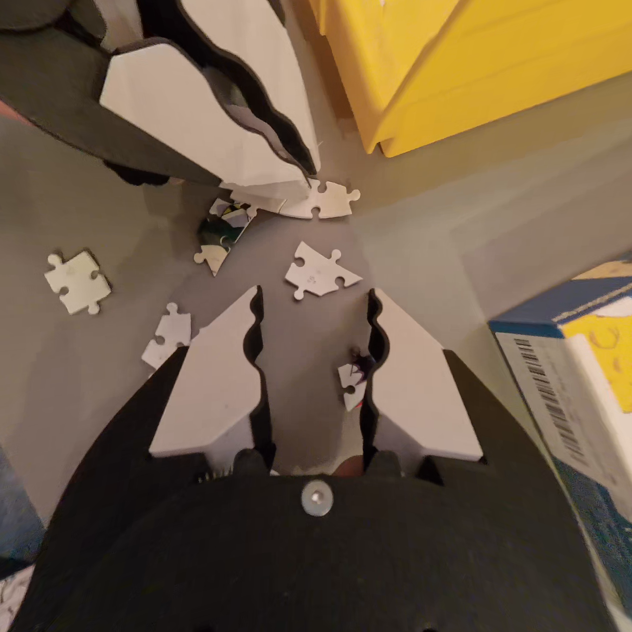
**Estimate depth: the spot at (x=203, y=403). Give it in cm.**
7.2 cm

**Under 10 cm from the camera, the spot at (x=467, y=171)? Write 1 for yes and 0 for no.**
0

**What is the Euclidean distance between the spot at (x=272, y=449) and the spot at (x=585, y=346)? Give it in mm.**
155 mm

